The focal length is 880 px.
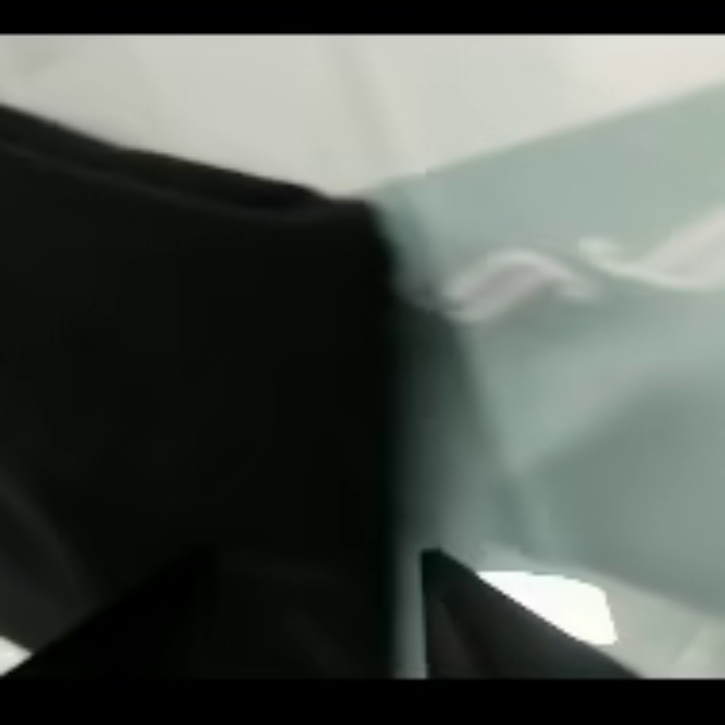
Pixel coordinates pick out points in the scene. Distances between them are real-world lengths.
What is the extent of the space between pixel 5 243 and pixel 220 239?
0.206 ft

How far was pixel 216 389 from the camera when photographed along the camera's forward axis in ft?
0.62

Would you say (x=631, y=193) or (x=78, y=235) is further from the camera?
(x=78, y=235)

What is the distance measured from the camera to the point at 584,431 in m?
0.15

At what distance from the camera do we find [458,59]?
137 mm

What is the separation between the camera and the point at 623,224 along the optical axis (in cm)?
13.2

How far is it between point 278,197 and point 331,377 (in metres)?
0.04

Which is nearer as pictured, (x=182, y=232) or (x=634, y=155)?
(x=634, y=155)

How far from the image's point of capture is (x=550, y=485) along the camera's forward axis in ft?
0.52

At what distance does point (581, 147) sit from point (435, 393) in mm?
54

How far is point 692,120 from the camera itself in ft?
0.40

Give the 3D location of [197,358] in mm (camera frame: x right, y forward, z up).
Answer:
(-36, 190, 1)

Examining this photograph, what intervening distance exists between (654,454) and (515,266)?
0.04m

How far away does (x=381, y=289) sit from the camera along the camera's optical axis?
0.16 m

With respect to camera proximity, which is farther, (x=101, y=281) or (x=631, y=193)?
(x=101, y=281)

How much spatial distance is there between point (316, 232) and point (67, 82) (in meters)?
0.07

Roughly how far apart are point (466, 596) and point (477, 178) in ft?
0.26

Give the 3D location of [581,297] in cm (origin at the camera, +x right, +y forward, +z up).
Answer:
(3.4, 14.1, 1.0)

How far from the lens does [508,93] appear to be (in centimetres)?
13.5

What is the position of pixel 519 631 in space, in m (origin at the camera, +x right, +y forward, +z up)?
(0.027, 0.149, -0.046)

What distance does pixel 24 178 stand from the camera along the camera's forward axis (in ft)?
0.65
